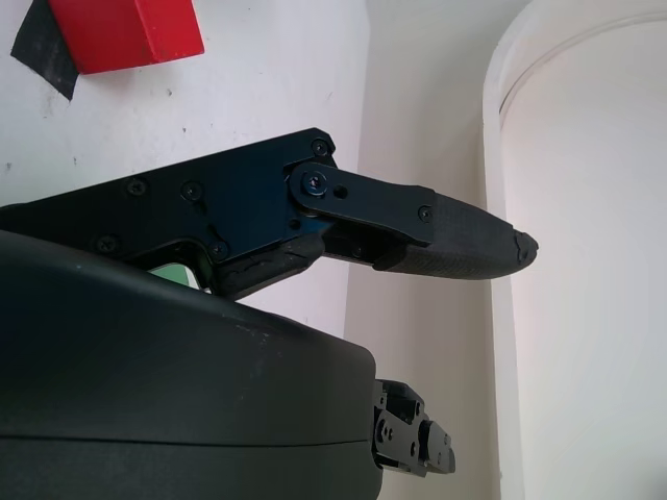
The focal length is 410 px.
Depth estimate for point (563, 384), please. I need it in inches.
25 in
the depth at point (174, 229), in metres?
0.08 m
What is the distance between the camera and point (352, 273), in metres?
0.70 m
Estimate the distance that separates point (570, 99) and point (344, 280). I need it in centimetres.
59 cm
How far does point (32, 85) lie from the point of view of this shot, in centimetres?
18 cm
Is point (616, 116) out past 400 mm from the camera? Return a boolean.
True
